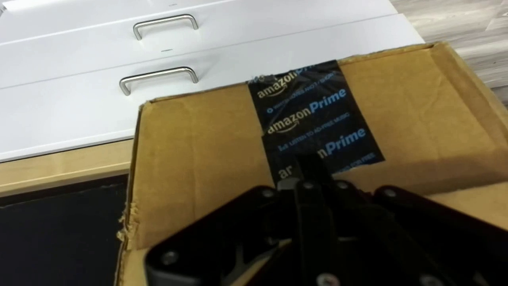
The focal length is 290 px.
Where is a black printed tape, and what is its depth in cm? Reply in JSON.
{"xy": [309, 115], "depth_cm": 18.3}
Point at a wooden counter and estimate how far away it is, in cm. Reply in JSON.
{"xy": [59, 166], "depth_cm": 37.6}
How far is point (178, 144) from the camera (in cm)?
18.3
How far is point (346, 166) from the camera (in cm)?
16.3
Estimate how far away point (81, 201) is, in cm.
35.0
